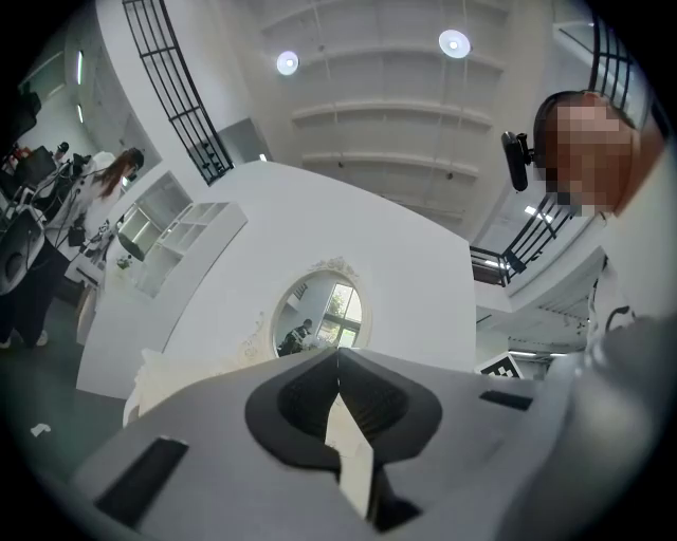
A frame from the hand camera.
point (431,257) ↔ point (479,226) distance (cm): 441
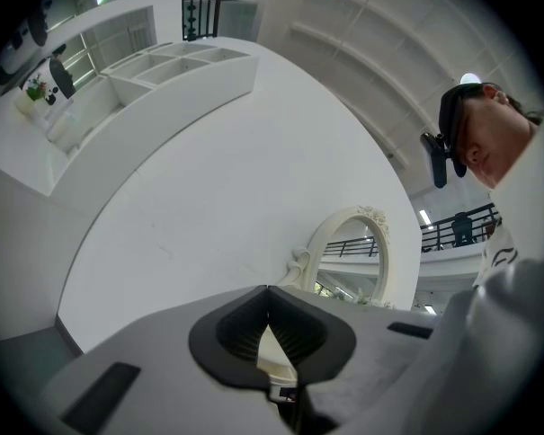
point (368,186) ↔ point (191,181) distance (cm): 96
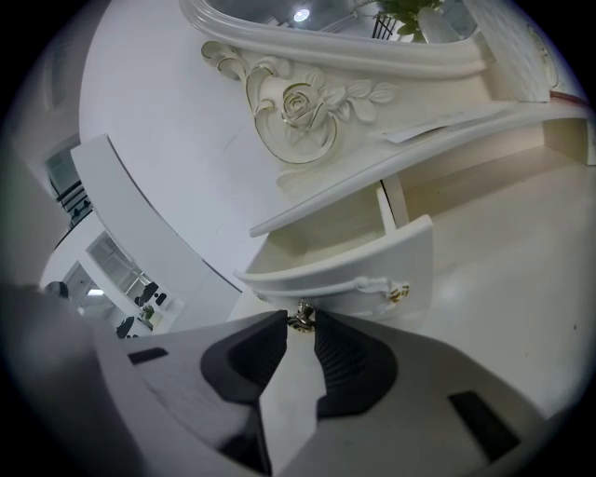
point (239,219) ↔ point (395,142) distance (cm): 40
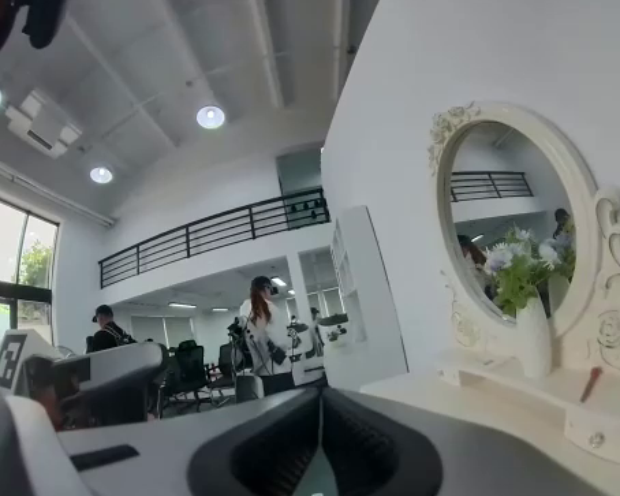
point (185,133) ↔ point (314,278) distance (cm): 466
